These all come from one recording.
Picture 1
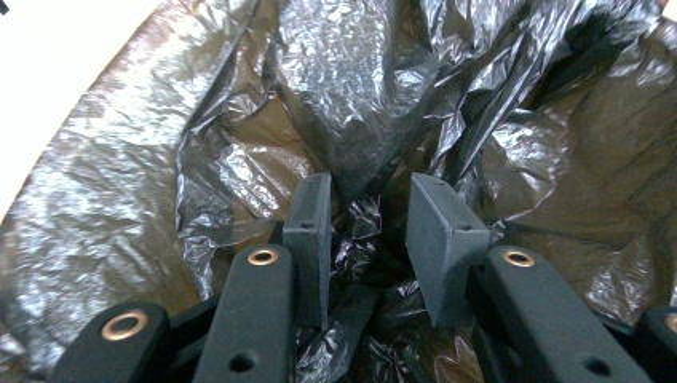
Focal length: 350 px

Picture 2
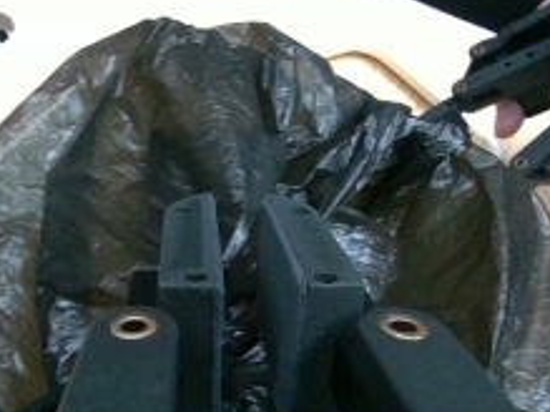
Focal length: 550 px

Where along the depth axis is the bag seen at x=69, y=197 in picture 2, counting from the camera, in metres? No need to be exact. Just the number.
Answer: 0.15
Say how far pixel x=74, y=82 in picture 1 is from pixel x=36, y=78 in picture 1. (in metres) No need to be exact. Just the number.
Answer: 0.03
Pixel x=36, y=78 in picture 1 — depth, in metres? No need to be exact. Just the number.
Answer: 0.28
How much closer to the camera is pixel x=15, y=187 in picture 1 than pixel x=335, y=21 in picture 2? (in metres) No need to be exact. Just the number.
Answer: 0.22
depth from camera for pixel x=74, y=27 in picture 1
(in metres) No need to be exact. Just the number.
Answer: 0.30
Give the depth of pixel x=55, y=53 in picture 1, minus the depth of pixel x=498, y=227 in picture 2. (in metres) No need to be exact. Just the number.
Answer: 0.12
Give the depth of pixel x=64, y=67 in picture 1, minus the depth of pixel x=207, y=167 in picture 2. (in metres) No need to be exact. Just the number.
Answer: 0.12
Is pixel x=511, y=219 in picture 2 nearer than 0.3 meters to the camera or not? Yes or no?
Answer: yes
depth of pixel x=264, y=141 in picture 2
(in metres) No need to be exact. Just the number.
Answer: 0.17
